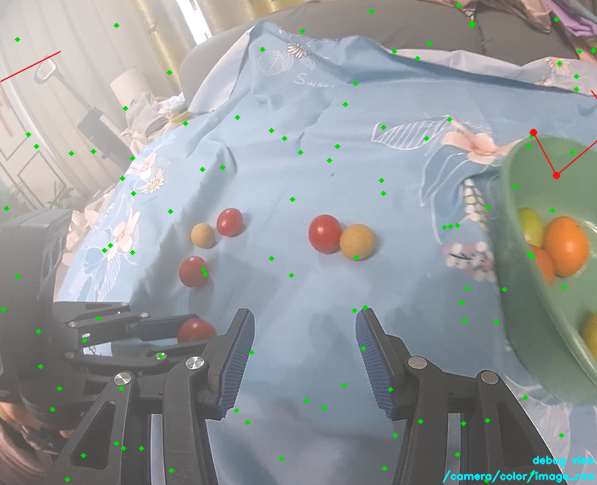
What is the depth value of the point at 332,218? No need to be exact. That's 196 mm.
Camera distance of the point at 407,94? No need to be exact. Estimated at 346 mm.
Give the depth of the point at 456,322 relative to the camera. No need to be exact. 121 mm from the camera.
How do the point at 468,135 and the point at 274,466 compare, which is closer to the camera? That's the point at 274,466.
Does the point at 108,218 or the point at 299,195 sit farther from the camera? The point at 108,218, by depth.
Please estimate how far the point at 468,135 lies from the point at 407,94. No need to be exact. Estimated: 188 mm.
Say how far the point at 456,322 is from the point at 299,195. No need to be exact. Around 191 mm.
